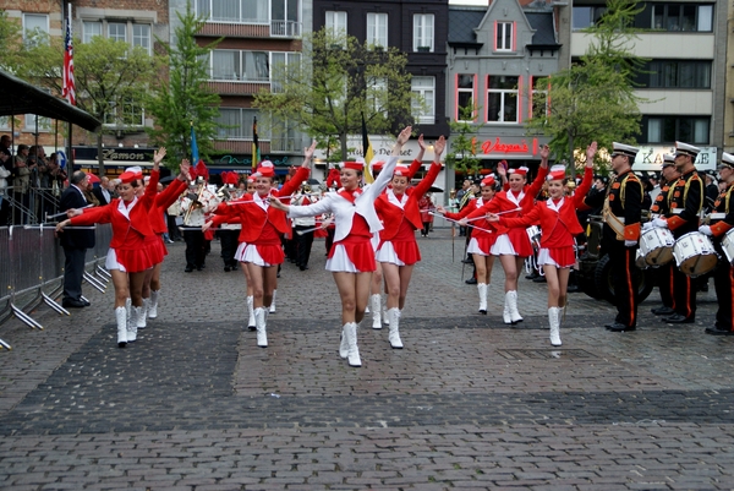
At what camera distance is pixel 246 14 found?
45.9 m

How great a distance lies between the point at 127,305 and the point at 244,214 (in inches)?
69.7

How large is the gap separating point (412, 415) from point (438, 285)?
9.63 m

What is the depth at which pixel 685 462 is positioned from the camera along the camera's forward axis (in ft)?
18.6

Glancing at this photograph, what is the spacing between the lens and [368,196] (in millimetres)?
8648

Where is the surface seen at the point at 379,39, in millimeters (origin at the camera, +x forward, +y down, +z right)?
(46031, -10896, 681)

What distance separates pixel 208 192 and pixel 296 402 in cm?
1244

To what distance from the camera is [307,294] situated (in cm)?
1495

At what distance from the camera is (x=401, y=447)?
19.4 ft

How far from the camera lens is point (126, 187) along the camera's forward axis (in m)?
9.94

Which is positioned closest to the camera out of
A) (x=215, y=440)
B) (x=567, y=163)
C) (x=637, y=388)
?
(x=215, y=440)

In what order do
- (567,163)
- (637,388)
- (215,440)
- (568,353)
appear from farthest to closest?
(567,163)
(568,353)
(637,388)
(215,440)

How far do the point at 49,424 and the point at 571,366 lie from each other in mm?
4925

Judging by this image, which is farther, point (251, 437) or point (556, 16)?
point (556, 16)

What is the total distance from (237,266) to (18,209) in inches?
199

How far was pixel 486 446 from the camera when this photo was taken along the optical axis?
596cm

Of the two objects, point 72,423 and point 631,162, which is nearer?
point 72,423

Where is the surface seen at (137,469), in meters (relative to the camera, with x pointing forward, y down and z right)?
(5.43, 1.40, -1.44)

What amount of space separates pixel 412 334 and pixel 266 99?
105 feet

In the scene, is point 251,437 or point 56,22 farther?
point 56,22

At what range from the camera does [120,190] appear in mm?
9953

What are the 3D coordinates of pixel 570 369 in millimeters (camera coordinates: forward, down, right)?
(8555, 1217, 2007)

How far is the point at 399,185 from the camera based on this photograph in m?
10.5
